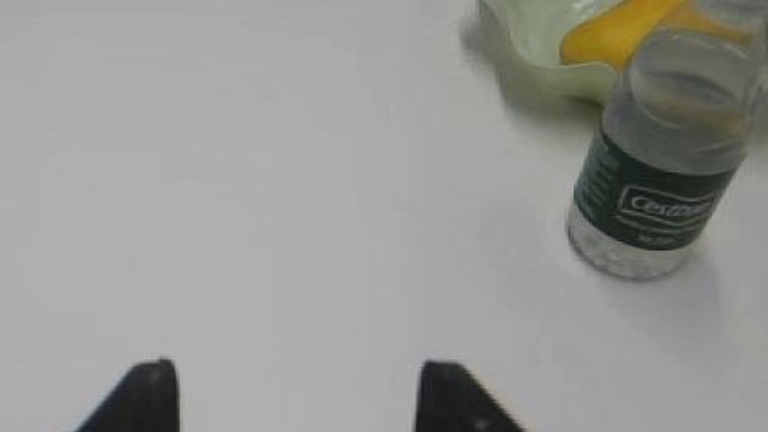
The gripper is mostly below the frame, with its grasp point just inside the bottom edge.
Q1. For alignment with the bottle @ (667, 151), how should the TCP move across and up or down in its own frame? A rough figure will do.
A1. It's 16 cm right and 5 cm down.

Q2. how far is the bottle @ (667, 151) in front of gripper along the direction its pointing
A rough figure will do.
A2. Around 27 cm forward.

